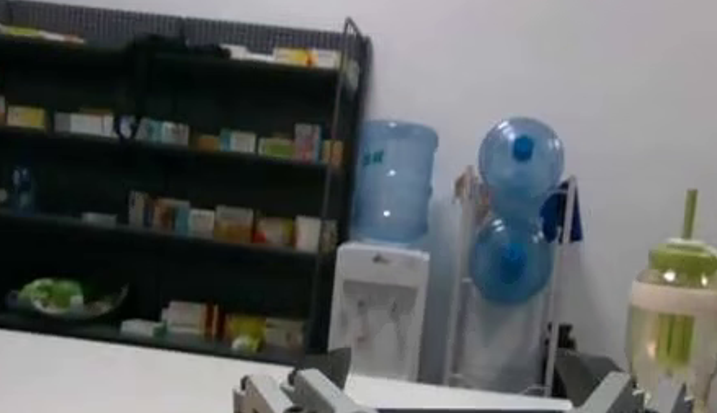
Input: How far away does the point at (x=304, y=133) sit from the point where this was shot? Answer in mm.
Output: It's 1969 mm away.
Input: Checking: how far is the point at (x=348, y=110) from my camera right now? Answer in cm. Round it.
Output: 205 cm from the camera.
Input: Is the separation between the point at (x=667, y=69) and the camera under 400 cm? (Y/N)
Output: Y
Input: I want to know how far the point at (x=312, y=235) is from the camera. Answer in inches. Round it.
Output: The point at (x=312, y=235) sits about 73 in away.
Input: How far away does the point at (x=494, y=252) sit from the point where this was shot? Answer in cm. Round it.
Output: 159 cm, roughly.
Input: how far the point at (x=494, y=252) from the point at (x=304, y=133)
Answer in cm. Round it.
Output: Around 81 cm, point to point.
